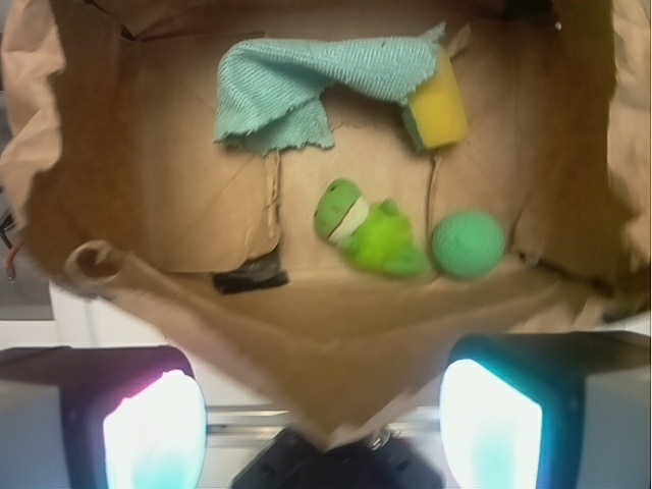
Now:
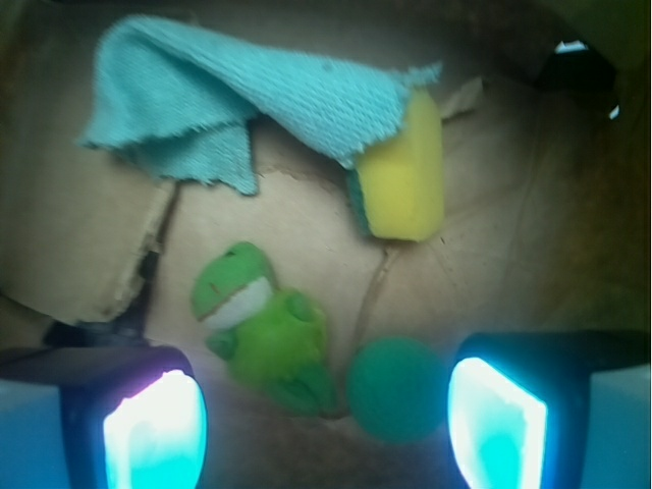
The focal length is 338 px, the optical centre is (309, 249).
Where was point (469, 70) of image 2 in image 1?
[459, 21]
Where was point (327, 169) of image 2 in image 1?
[378, 115]
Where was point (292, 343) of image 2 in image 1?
[394, 231]
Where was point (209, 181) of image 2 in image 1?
[303, 144]
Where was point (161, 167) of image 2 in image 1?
[269, 143]
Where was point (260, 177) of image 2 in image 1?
[333, 133]
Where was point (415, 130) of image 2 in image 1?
[441, 70]
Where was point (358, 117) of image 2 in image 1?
[409, 70]
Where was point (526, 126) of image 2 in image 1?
[504, 49]
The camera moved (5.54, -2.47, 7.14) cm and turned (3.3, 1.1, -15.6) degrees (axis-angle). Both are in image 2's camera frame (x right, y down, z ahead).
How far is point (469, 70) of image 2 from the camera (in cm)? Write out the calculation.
Match in image 1: (459, 21)
Lens distortion: too large to triangulate
Depth by eye ≈ 14.6 cm
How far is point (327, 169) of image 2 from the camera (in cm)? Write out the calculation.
Match in image 1: (378, 115)
Lens distortion: small
With the camera's turn undone = (378, 115) rotated by (-3.3, -1.1, 15.6) degrees = (400, 159)
Shift in x = 400 - 327 = 73 px
Pixels from centre = 400 - 309 = 91 px
Depth = (focal length * move right - pixels from centre * move ahead) / shift = (338 * 5.54 - 91 * 7.14) / 73 = (1872.52 - 649.74) / 73 = 1222.78 / 73 = 16.8 cm
